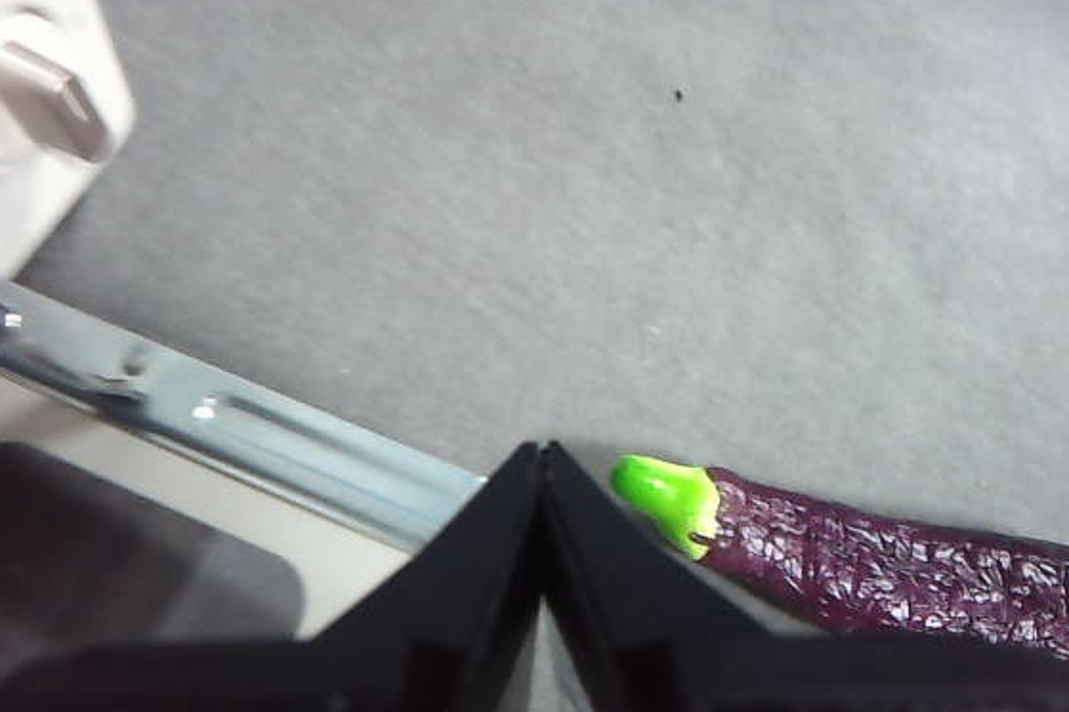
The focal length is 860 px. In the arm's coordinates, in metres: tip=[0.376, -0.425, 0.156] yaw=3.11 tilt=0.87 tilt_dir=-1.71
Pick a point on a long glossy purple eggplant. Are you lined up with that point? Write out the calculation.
Long glossy purple eggplant: pixel (844, 567)
Going straight down, the gripper lands at: (488, 642)
Error right in the picture ≈ 0.097 m
Error up in the picture ≈ 0.017 m
Picture right, in the arm's axes = (cos(yaw), sin(yaw)) = (cos(3.11), sin(3.11)) = (-1.000, 0.032)
Picture up, in the arm's axes = (-sin(yaw), cos(yaw)) = (-0.032, -1.000)
Move = error right * picture right + error up * picture up = 0.097 * (-1.000, 0.032) + 0.017 * (-0.032, -1.000) = (-0.098, -0.014) m
Target = tip + move = (0.376, -0.425) + (-0.098, -0.014) = (0.278, -0.439) m
Length of the move = sqrt((-0.098)^2 + (-0.014)^2) = 0.099 m
Lined up (within 0.02 m)? 0.099 >= 0.02, so no
